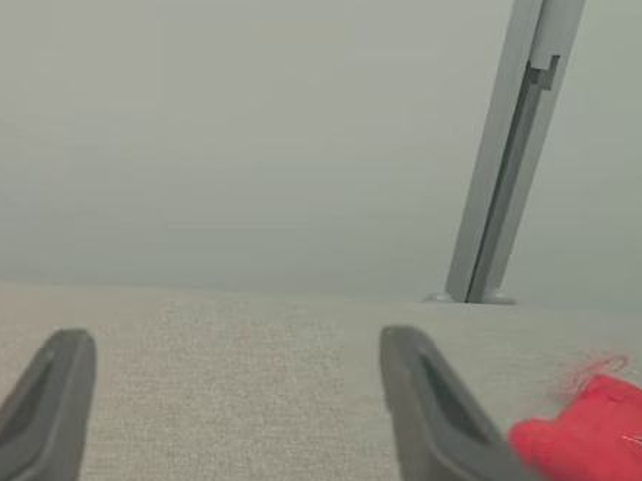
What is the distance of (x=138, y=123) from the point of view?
0.662 meters

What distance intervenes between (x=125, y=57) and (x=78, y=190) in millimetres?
134

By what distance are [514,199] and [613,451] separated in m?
0.514

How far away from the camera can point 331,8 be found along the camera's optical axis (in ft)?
2.170

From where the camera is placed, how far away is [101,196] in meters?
0.683

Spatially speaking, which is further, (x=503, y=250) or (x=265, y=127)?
(x=503, y=250)

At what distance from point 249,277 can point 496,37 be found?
13.17 inches

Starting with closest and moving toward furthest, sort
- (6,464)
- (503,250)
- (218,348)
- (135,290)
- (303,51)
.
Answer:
1. (6,464)
2. (218,348)
3. (135,290)
4. (303,51)
5. (503,250)

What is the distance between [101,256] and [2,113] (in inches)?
6.55

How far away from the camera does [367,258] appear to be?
2.534ft

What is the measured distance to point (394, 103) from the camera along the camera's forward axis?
0.711 m

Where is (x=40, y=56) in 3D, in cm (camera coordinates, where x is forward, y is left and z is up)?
(61.9, 24.6, 16.1)

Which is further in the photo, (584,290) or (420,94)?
(584,290)

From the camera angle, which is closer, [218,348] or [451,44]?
[218,348]

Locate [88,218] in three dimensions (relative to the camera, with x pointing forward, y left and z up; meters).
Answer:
(0.688, 0.225, 0.020)

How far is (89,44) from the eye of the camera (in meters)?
0.625

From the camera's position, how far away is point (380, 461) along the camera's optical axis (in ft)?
1.021

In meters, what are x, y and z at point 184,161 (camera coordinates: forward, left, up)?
(0.686, 0.130, 0.074)

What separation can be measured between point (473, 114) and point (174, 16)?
30.4cm

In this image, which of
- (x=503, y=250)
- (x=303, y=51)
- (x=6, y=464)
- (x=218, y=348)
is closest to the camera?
(x=6, y=464)

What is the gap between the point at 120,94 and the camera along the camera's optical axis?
648 millimetres

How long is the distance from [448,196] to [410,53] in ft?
0.508

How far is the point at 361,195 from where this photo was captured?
742 mm
